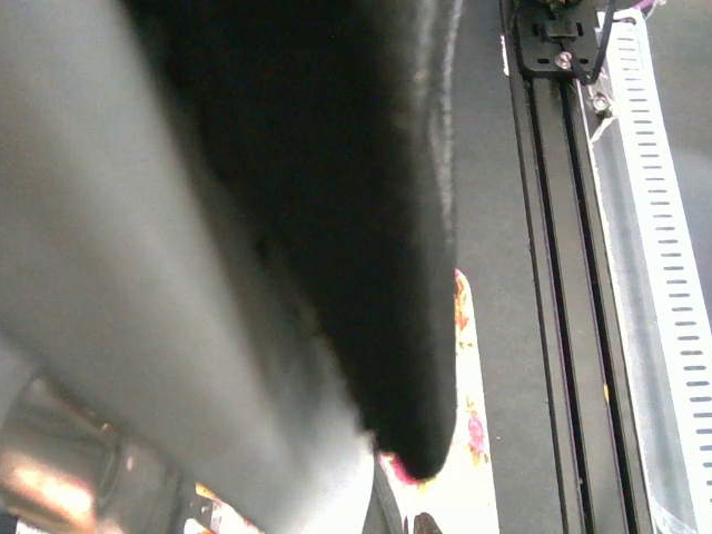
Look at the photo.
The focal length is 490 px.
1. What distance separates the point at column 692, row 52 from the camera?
41.0 cm.
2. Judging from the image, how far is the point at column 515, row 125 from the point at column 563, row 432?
24.9 cm.
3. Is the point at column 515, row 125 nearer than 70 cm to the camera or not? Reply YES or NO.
YES.
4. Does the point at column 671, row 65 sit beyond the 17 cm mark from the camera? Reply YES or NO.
YES.
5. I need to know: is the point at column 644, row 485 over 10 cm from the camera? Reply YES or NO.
YES.
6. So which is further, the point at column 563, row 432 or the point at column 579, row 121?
The point at column 579, row 121.
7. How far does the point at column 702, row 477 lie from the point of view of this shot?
30.7 cm.
